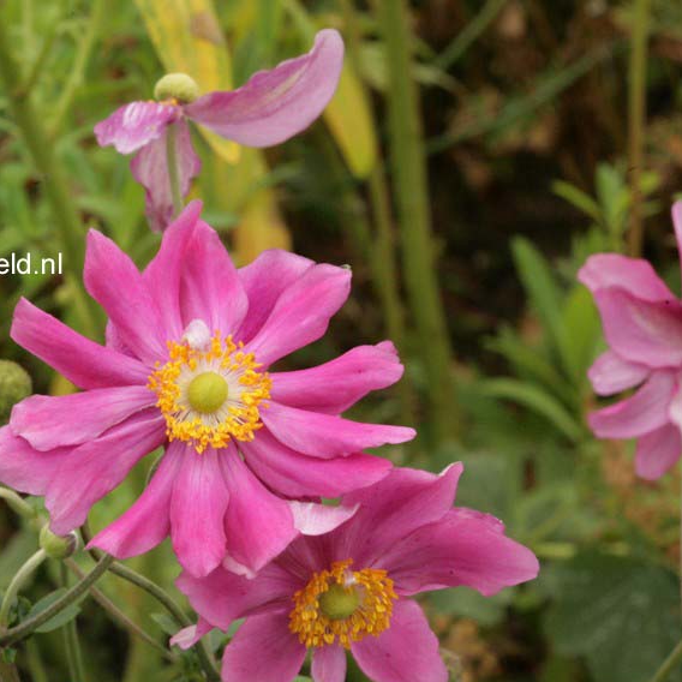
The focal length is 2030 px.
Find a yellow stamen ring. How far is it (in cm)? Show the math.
Pixel: (344, 605)
Edges: (288, 626), (394, 587)
Apparent span = √((394 - 288)² + (626 - 587)²) = 113 px
Actual span ≈ 1.9 cm
Depth = focal length · actual span / apparent span = 2030 · 1.9 / 113 = 34.1 cm
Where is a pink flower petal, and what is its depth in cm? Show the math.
Pixel: (275, 97)
Edges: (213, 130), (341, 61)
Apparent span = √((341 - 213)² + (130 - 61)²) = 145 px
Actual span ≈ 2.7 cm
Depth = focal length · actual span / apparent span = 2030 · 2.7 / 145 = 37.8 cm
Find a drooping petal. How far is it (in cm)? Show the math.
Pixel: (458, 556)
Edges: (376, 558), (533, 555)
Apparent span = √((533 - 376)² + (558 - 555)²) = 157 px
Actual span ≈ 2.6 cm
Depth = focal length · actual span / apparent span = 2030 · 2.6 / 157 = 33.6 cm
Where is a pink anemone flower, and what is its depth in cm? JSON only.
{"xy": [198, 402], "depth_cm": 34.0}
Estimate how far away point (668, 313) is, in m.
0.389
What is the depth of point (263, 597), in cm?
34.4
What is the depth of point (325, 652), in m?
0.350
